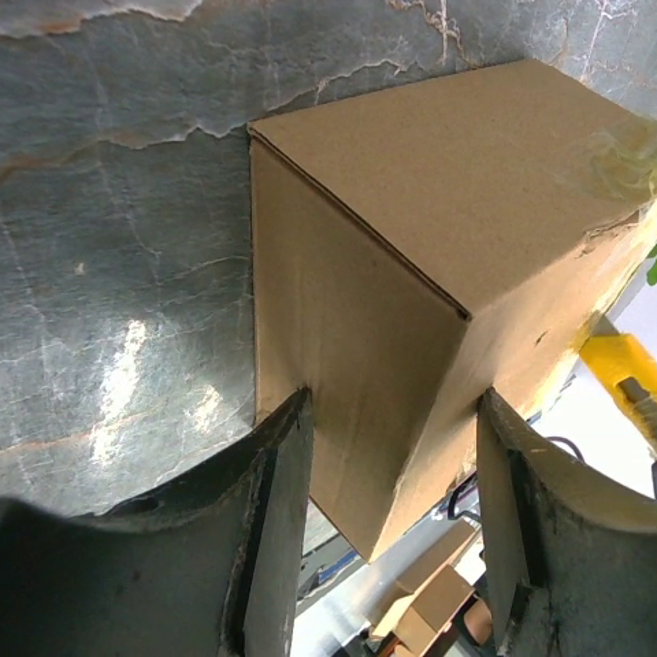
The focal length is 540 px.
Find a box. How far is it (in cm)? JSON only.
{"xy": [449, 225], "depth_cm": 9.4}
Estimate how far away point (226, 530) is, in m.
0.069
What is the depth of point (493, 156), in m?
0.114
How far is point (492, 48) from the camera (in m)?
0.145
